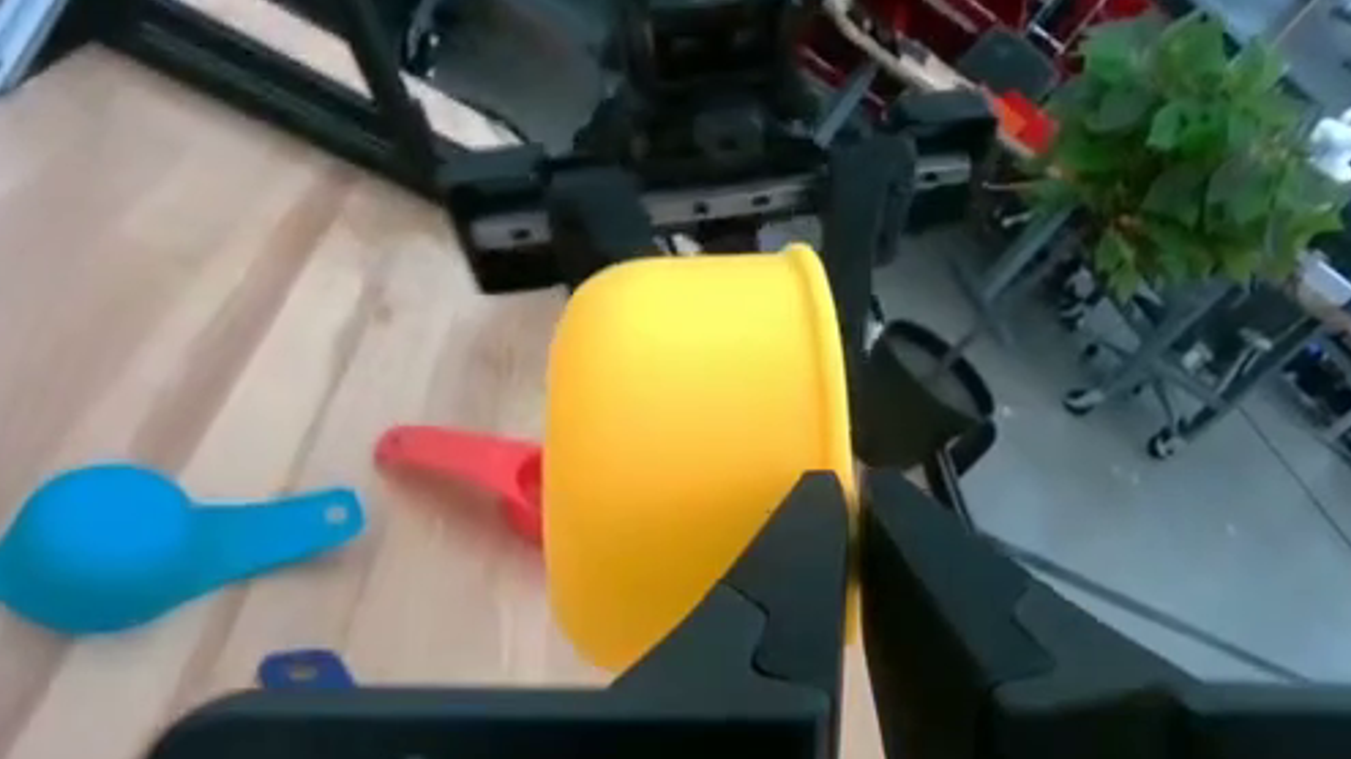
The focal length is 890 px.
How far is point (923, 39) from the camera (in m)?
4.04
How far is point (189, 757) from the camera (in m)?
0.04
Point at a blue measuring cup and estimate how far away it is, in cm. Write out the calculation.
Location: (113, 550)
Opposite edges: (165, 479), (165, 612)
Apparent size = 612 − 479 = 133 px
Real size ≈ 5.2 cm
Depth = focal length × real size / apparent size = 890 × 5.2 / 133 = 34.8 cm
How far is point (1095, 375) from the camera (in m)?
4.19
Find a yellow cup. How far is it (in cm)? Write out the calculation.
Location: (697, 364)
Opposite edges: (543, 472), (850, 446)
Apparent size = √((850 − 543)² + (472 − 446)²) = 308 px
Real size ≈ 4.0 cm
Depth = focal length × real size / apparent size = 890 × 4.0 / 308 = 11.6 cm
